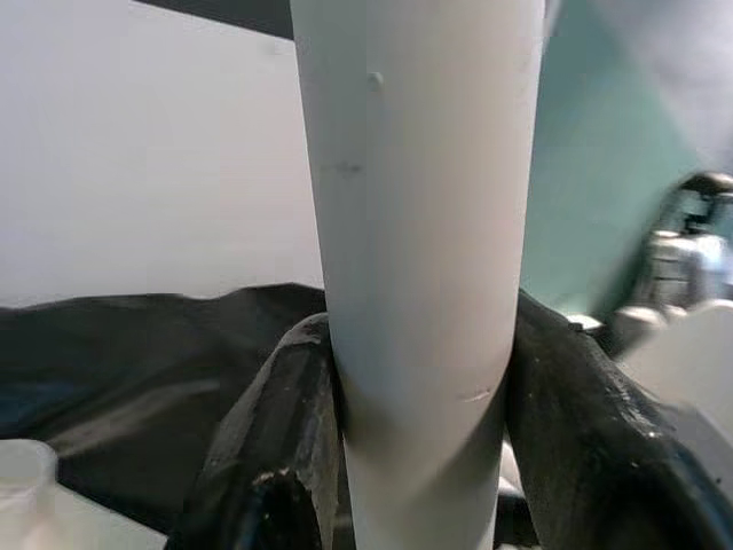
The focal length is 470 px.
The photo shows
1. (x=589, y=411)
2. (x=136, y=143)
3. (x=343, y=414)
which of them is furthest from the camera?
(x=136, y=143)

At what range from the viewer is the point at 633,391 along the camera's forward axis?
0.063 metres

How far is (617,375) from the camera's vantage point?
0.066 metres

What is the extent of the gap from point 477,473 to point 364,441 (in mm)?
21

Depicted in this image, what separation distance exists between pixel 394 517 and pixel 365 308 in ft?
0.143

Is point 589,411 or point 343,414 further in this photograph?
point 343,414

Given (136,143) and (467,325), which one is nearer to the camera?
(467,325)

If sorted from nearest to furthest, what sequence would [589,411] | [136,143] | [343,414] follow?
[589,411]
[343,414]
[136,143]

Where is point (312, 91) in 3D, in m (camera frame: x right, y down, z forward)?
(-0.008, -0.026, 0.065)

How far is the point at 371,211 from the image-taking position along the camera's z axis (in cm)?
6.4

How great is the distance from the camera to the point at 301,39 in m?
0.064

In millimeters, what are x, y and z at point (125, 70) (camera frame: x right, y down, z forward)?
(-235, -195, 438)

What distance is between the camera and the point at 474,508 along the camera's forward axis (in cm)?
8.7

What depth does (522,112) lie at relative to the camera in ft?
0.208

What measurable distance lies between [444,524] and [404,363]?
3.8 centimetres

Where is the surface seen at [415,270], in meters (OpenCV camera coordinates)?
(0.006, -0.001, 0.065)

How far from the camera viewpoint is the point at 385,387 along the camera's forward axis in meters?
0.073

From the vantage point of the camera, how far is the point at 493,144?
6.2 centimetres

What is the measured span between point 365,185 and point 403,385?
0.031 meters

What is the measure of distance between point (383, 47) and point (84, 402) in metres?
0.424

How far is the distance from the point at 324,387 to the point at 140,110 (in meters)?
0.481

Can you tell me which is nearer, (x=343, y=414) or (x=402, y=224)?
(x=402, y=224)

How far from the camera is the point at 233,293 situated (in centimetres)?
60.4
